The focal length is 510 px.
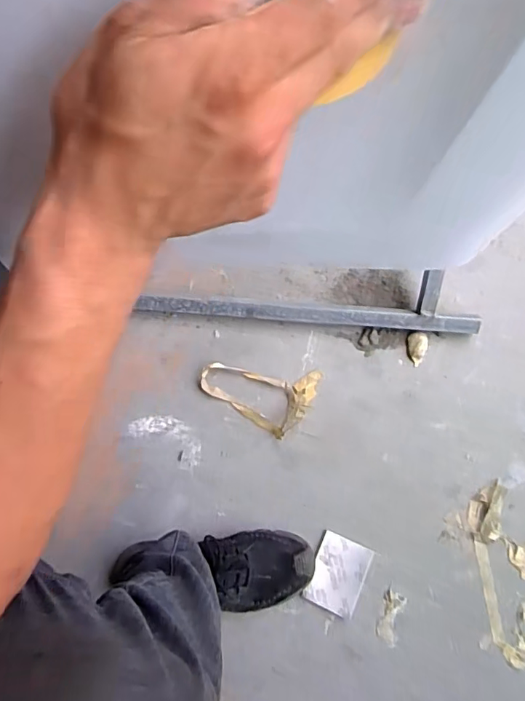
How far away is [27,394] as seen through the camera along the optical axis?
238 mm

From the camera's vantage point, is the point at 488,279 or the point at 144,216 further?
the point at 488,279

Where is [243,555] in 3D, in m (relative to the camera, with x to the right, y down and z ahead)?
(-0.026, 0.277, 0.694)

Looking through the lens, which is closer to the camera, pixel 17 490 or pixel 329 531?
pixel 17 490

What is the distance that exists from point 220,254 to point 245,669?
23.80 inches

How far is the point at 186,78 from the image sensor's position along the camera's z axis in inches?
7.45

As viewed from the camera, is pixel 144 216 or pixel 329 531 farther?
pixel 329 531

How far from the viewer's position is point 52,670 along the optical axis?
0.278 metres

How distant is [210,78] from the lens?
0.623 feet

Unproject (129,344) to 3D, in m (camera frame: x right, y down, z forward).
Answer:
(-0.218, -0.009, 0.830)

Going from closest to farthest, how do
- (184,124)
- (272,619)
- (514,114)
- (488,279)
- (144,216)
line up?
(184,124) < (144,216) < (514,114) < (272,619) < (488,279)

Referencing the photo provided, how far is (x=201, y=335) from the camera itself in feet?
2.788

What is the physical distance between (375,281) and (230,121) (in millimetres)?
698

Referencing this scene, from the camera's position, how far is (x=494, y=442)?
800 mm

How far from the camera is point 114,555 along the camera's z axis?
0.733 meters

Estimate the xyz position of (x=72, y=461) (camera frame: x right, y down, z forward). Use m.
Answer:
(-0.100, 0.058, 0.267)

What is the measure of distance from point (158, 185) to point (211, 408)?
2.042 ft

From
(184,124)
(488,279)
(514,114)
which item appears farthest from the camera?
(488,279)

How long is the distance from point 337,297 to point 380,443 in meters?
0.246

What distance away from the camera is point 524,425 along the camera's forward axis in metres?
0.805

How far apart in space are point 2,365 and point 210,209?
4.72 inches

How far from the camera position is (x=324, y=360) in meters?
0.841

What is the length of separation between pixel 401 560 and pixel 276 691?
0.819 ft
